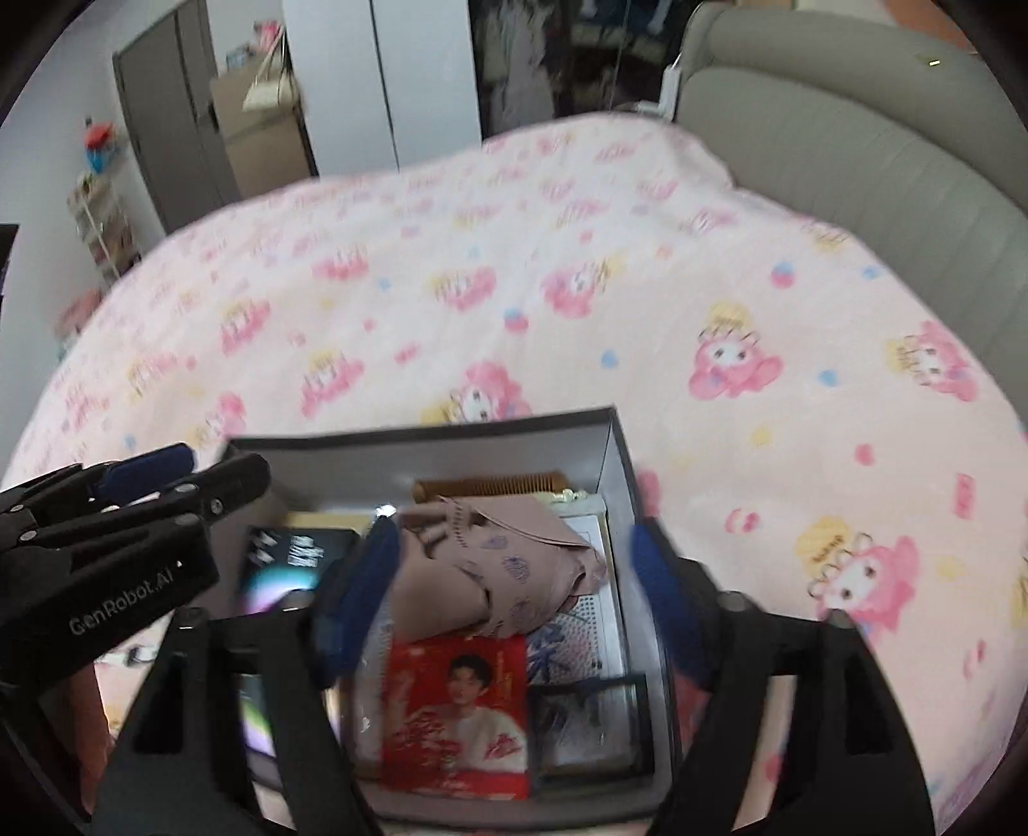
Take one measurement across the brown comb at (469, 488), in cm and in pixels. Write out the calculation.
True size ≈ 12.2 cm
Edges: (413, 492), (568, 481)
Size in the image = √((568 - 413)² + (492 - 481)²) = 155 px
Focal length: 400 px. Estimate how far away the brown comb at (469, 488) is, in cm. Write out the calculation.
Depth = focal length × true size / size in the image = 400 × 12.2 / 155 = 31.5 cm
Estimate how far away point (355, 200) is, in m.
0.733
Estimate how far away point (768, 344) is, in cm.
28.5
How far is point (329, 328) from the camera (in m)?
0.468
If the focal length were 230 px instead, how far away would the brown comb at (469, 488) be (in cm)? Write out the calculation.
Depth = focal length × true size / size in the image = 230 × 12.2 / 155 = 18.1 cm
